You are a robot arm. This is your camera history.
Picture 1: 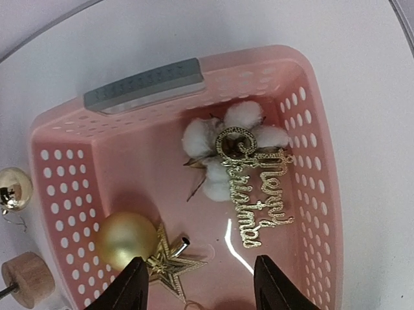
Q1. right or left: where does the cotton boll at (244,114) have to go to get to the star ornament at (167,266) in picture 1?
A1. Left.

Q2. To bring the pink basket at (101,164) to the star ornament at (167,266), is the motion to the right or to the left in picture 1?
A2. Right.

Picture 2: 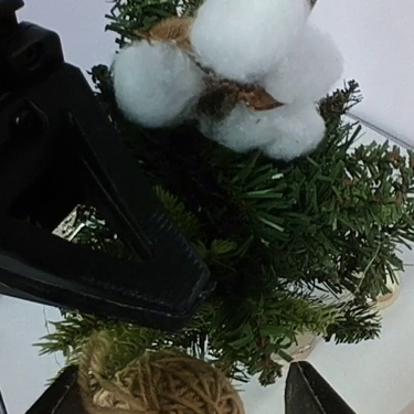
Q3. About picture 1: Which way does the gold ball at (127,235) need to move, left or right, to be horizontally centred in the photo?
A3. Right.

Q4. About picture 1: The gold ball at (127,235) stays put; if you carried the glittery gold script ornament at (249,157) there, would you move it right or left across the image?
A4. Left.

